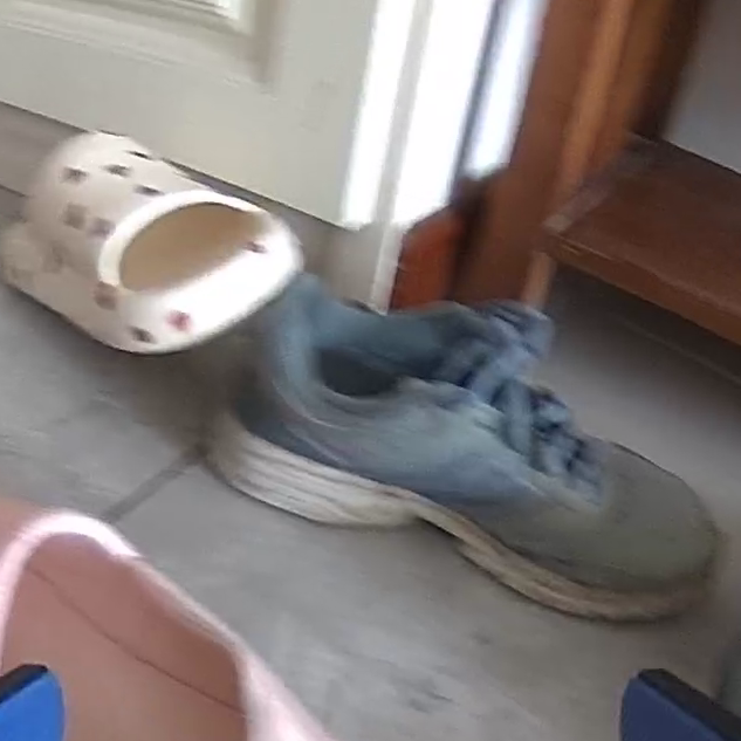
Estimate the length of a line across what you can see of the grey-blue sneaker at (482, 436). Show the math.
True size ≈ 22.1 cm
Edges: (247, 353), (712, 518)
Apparent size = √((712 - 247)² + (518 - 353)²) = 493 px
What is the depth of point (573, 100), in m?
0.41
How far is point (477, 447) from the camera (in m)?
0.34
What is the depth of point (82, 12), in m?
0.47
